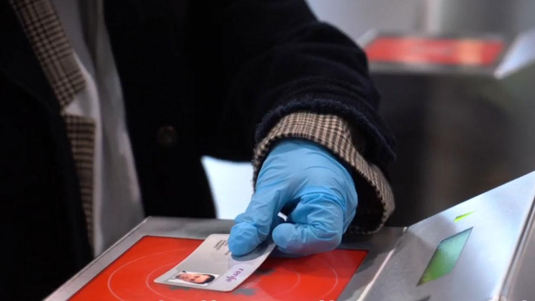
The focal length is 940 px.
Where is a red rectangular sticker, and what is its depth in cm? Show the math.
Location: (254, 287)
Opposite edges: (70, 298), (355, 270)
Size in pixels = sqrt((355 - 70)**2 + (298 - 270)**2) = 286 px
Physical size ~ 22.0 cm
Depth = focal length * physical size / size in pixels = 940 * 22.0 / 286 = 72.3 cm
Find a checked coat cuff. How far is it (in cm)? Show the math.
Location: (345, 153)
Opposite edges: (284, 117), (392, 211)
Size in pixels = sqrt((392 - 284)**2 + (211 - 117)**2) = 143 px
Physical size ~ 12.3 cm
Depth = focal length * physical size / size in pixels = 940 * 12.3 / 143 = 80.9 cm
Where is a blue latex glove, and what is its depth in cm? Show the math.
Location: (301, 192)
Opposite edges: (235, 254), (340, 164)
Size in pixels = sqrt((340 - 235)**2 + (254 - 164)**2) = 138 px
Physical size ~ 11.3 cm
Depth = focal length * physical size / size in pixels = 940 * 11.3 / 138 = 77.0 cm
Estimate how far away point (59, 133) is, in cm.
86.3
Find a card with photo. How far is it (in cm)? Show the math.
Location: (216, 266)
Opposite edges: (154, 280), (273, 249)
Size in pixels = sqrt((273 - 154)**2 + (280 - 249)**2) = 123 px
Physical size ~ 9.5 cm
Depth = focal length * physical size / size in pixels = 940 * 9.5 / 123 = 72.6 cm
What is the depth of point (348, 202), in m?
0.780
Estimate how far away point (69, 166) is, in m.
0.881
